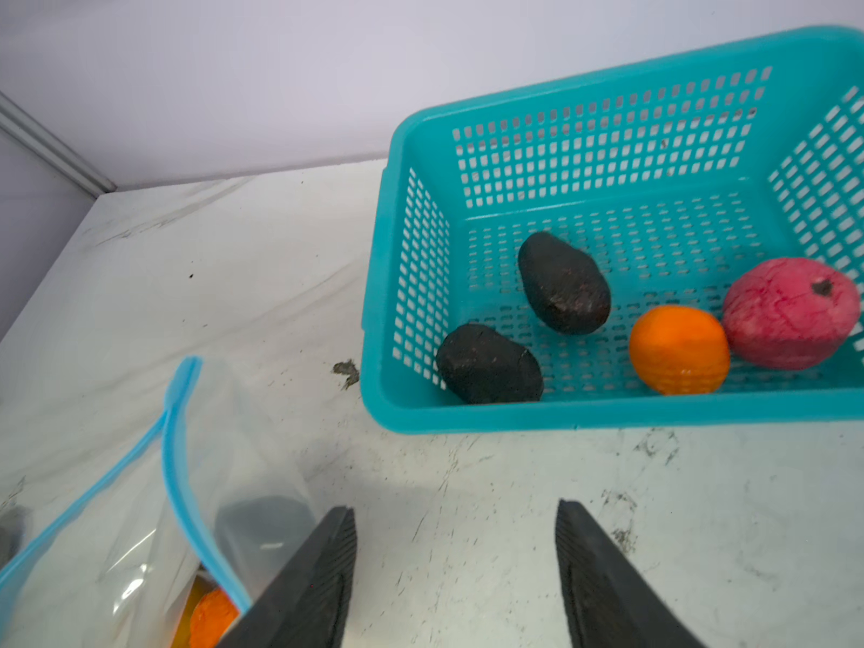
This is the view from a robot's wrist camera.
> Would a gripper entering from the left border of the photo reach the teal basket at (711, 160) sooner than one entering from the right border?
no
> Would it be wrong to say the part of the teal basket at (711, 160) is in the left half of the picture?
yes
